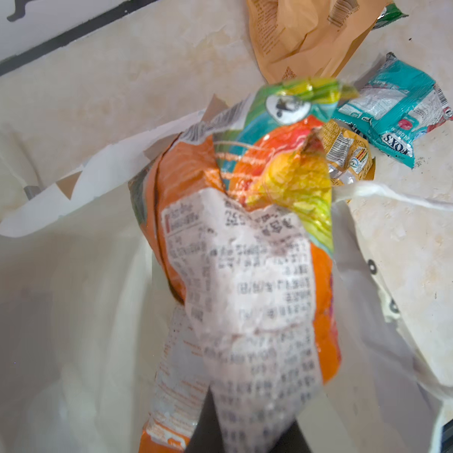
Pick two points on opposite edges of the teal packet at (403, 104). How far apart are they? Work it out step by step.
Real size ≈ 12.2 cm
Opposite edges: (370, 143), (429, 75)
Size in the image = sqrt((429 - 370)^2 + (143 - 75)^2) = 90 px
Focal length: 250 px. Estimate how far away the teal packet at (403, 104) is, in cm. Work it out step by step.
Distance from the camera = focal length * real size / size in the image = 250 * 12.2 / 90 = 33.9 cm
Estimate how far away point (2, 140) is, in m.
0.35
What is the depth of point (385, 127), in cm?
33.1
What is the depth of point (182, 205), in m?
0.07
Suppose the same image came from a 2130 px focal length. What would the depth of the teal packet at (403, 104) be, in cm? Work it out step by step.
Distance from the camera = focal length * real size / size in the image = 2130 * 12.2 / 90 = 288.7 cm
